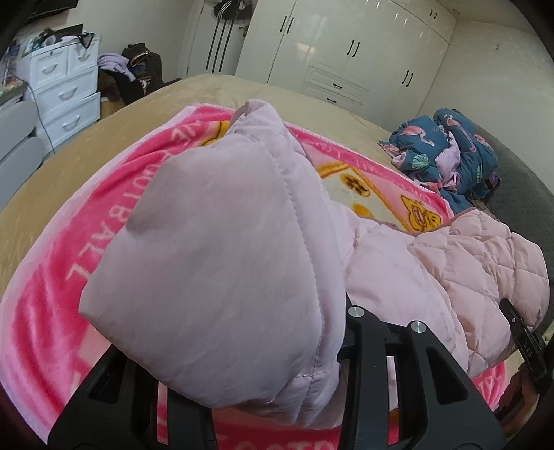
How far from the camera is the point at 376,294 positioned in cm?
12.0

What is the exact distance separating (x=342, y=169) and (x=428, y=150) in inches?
24.80

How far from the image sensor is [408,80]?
1.899 meters

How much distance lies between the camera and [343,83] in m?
2.087

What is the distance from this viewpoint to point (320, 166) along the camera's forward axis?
21.84 inches

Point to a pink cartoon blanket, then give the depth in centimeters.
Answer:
(114, 222), 24.4 centimeters

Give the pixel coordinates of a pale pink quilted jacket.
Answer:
[461,256]

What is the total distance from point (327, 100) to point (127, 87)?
2.153 meters

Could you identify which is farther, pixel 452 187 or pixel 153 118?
pixel 452 187

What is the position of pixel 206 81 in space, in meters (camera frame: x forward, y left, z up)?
(0.993, 0.407, 0.799)

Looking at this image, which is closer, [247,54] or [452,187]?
[452,187]

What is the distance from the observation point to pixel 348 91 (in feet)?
7.074

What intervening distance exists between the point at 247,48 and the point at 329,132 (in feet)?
6.280

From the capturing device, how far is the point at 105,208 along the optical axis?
0.252 meters

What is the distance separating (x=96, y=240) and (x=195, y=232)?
278 mm

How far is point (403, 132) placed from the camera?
3.275 feet

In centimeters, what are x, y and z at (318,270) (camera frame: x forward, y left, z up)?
(6.6, -1.3, -1.6)

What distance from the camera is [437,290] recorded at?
0.138m

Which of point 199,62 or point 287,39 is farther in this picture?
point 199,62
